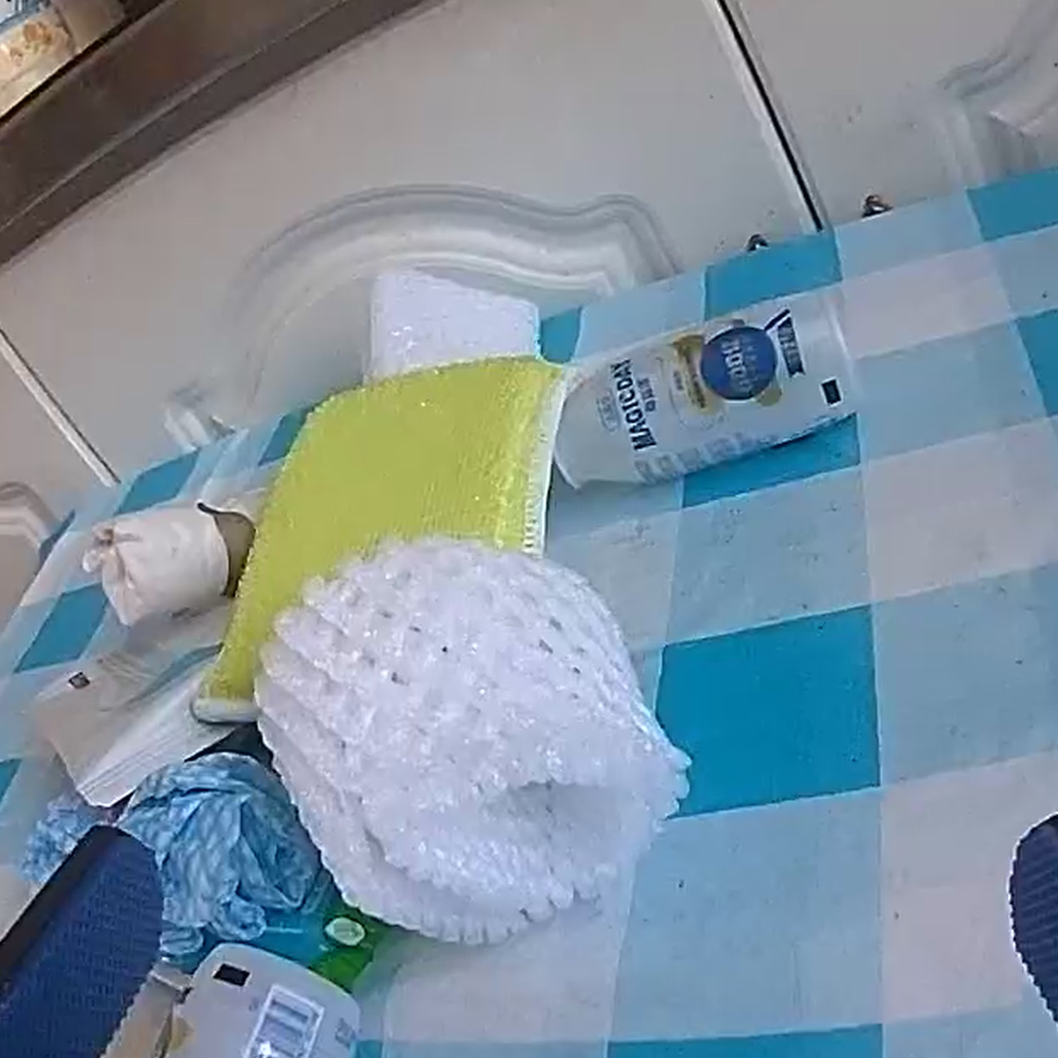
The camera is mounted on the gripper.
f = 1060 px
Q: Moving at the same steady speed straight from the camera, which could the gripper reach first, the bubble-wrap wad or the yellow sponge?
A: the bubble-wrap wad
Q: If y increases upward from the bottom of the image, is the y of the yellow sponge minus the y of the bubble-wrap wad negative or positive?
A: positive
